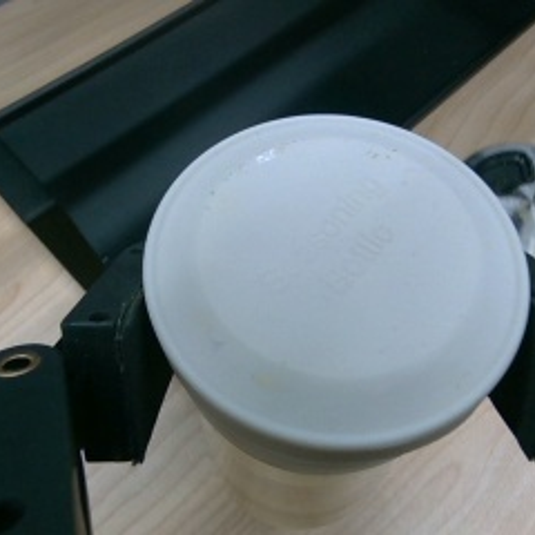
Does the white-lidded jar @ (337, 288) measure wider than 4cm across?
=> Yep
